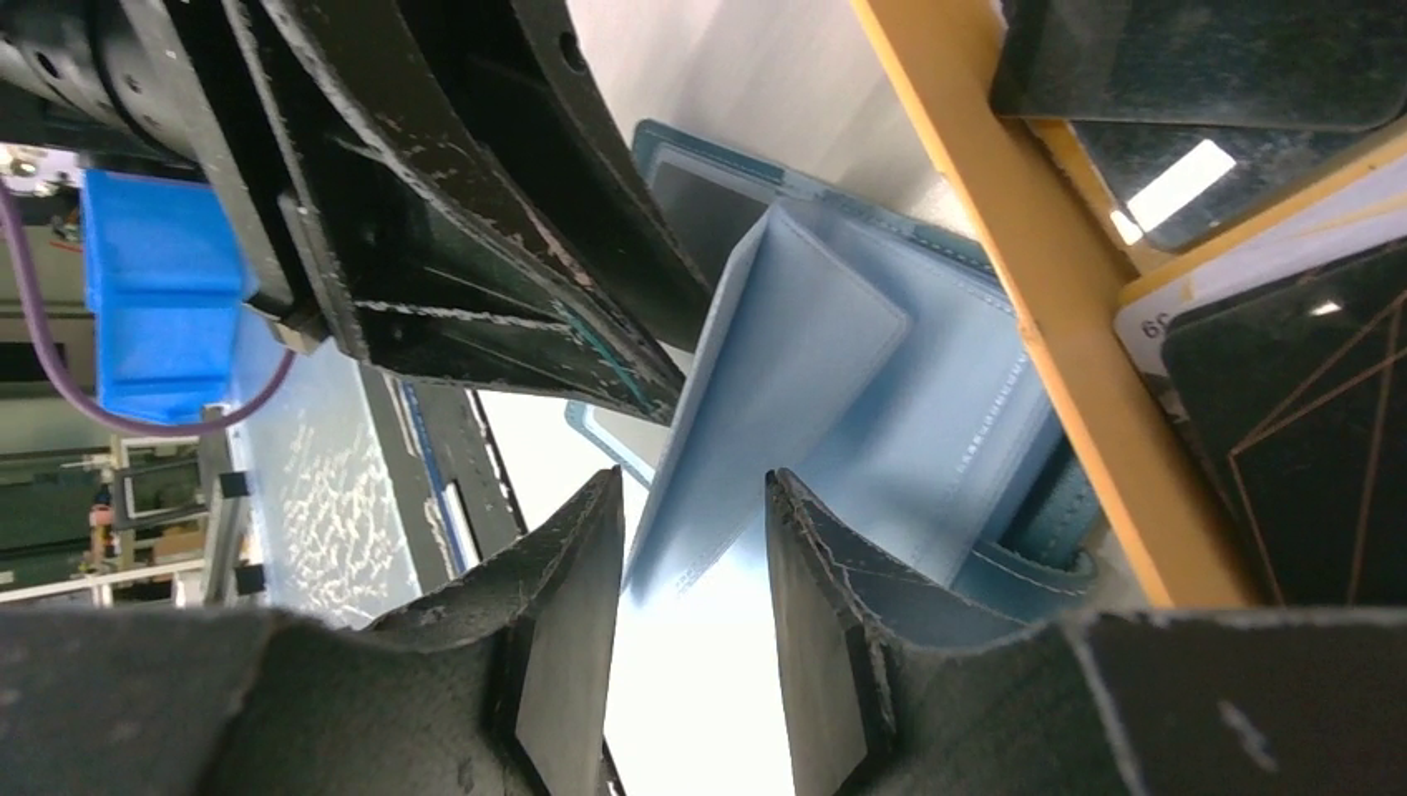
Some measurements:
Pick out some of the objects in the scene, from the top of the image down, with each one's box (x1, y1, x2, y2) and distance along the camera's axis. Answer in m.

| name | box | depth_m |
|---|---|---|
| wooden organizer | [851, 0, 1407, 607] | 0.107 |
| blue plastic bin | [81, 171, 256, 425] | 0.664 |

